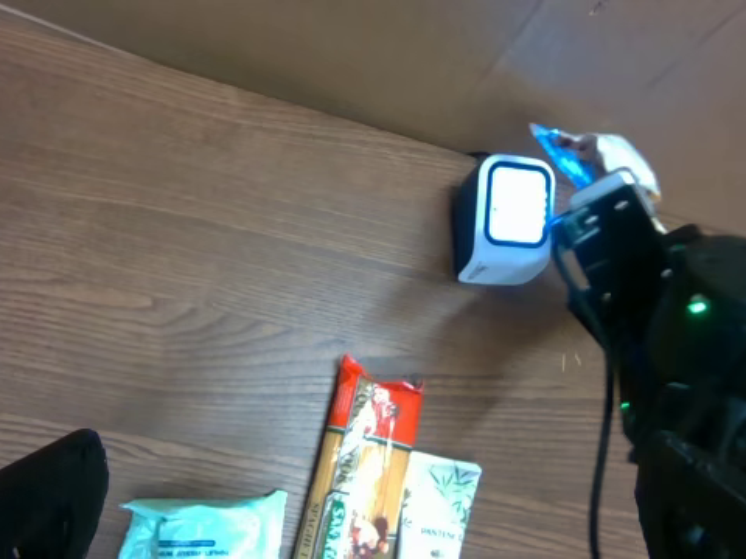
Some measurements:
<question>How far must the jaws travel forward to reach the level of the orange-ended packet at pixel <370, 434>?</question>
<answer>27.7 centimeters.</answer>
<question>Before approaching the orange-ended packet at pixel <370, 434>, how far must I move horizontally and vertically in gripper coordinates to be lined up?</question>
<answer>Right: 0.4 centimeters and down: 25.2 centimeters.</answer>
